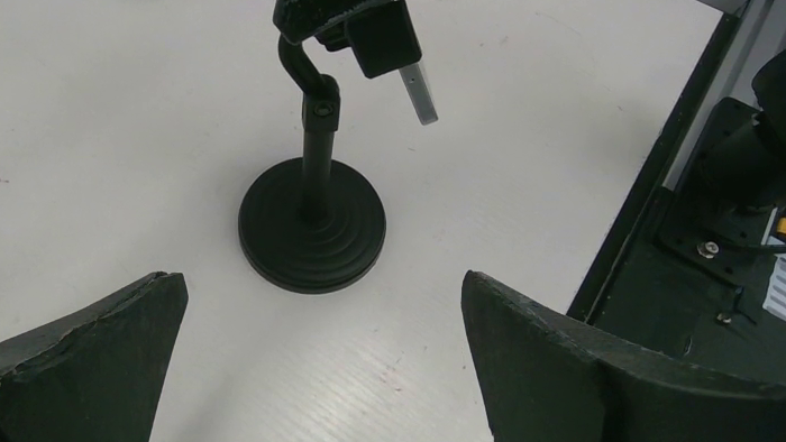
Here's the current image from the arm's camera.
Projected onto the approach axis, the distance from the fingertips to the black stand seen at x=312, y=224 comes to 15 cm.
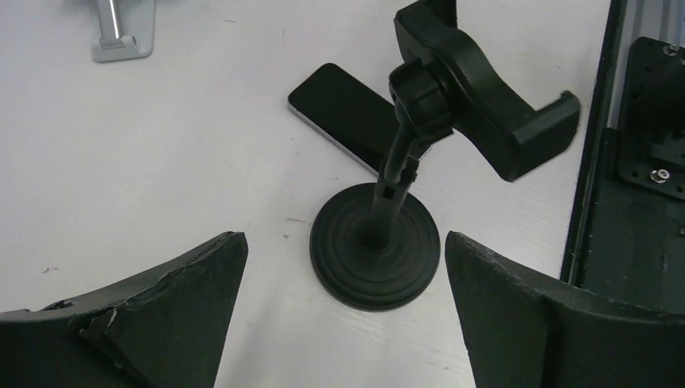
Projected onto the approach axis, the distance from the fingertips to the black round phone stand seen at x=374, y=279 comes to 5 cm.
